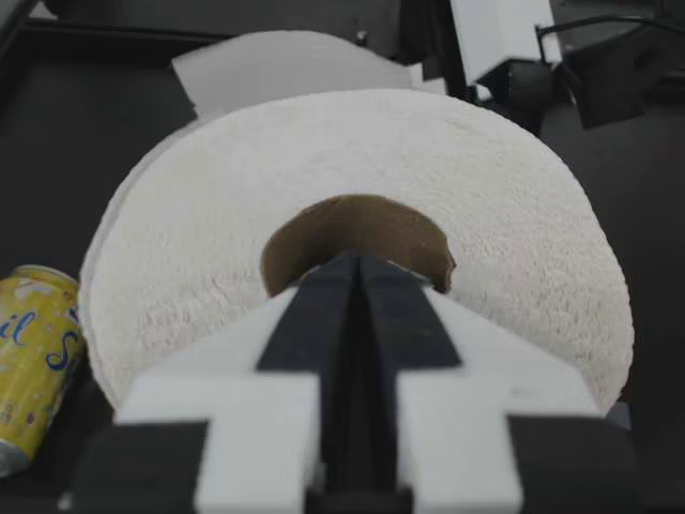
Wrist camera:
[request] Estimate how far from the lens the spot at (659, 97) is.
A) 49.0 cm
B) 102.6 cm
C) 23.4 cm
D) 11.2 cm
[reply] A) 49.0 cm
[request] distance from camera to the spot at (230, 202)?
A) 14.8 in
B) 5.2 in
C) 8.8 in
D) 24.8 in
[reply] B) 5.2 in
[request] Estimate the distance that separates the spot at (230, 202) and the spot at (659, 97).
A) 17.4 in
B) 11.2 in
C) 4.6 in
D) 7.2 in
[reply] A) 17.4 in
